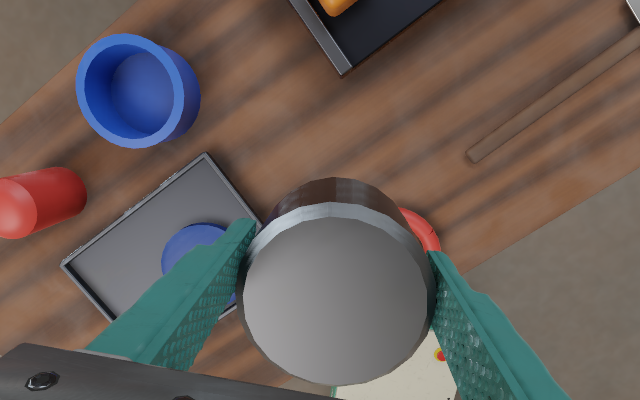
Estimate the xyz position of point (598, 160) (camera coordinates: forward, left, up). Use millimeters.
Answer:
(404, -290, 41)

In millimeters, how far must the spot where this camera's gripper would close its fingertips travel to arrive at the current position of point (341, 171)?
224

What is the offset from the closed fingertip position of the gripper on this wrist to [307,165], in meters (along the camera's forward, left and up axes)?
(0.215, 0.023, 0.067)

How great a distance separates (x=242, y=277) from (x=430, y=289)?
3.20 inches

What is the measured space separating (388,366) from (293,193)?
0.318 ft

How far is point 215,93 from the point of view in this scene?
409 mm

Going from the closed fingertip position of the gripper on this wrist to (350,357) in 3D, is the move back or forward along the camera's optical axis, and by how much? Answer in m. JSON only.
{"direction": "back", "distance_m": 0.032}

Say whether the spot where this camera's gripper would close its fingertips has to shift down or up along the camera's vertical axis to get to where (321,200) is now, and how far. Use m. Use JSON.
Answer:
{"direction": "up", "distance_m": 0.029}

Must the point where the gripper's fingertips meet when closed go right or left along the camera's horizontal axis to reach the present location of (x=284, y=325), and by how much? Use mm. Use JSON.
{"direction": "left", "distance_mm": 25}

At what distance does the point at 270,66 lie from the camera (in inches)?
15.74

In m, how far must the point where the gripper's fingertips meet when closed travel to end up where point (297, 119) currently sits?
0.237

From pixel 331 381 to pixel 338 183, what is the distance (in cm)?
9.5

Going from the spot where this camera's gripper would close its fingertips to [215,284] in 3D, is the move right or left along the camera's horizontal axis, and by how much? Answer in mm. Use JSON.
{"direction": "left", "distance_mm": 47}

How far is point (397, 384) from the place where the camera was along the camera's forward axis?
1.164 metres

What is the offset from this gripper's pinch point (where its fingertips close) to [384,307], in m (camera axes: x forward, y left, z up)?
(-0.039, -0.018, -0.017)

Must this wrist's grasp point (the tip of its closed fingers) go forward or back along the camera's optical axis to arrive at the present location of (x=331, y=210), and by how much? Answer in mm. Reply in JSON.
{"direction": "back", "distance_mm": 46}

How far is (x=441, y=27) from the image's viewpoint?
0.383m

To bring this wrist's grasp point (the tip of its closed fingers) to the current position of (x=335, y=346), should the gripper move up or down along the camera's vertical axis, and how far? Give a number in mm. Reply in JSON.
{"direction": "down", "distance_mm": 36}

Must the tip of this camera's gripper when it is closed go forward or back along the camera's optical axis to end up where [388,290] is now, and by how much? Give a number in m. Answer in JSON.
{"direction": "back", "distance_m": 0.041}

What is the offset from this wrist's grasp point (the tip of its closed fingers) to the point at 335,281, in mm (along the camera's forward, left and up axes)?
(-41, 3, -5)
